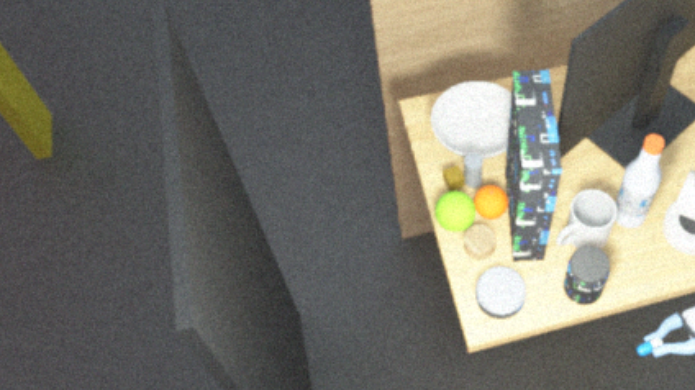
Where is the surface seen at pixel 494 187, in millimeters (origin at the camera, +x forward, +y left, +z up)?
(1398, -258, 12)

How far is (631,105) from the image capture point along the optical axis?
150.2 cm

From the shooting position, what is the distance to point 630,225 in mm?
1373

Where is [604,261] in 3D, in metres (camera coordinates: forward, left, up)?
(1.252, -0.411, -0.109)

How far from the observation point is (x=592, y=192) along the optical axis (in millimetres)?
1340

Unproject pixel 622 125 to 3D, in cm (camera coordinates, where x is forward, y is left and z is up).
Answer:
(148.2, -52.7, 13.3)

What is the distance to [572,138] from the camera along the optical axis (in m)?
1.318

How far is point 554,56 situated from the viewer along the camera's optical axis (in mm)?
1830

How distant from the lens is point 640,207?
1.316 metres

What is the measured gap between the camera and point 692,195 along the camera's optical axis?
4.080 feet

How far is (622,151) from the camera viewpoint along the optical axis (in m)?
1.452

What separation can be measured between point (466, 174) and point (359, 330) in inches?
39.23

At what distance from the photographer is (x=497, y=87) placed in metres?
1.514
